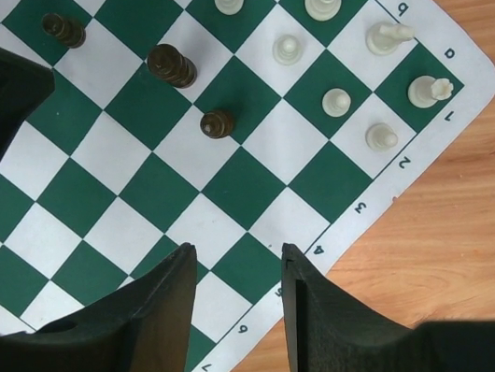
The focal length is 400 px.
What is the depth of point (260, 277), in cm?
25.8
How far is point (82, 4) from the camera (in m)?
0.227
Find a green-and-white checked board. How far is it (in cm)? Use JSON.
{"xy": [116, 186], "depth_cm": 24.8}
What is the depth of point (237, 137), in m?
0.241
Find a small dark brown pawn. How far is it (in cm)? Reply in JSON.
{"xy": [171, 66], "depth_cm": 19.0}
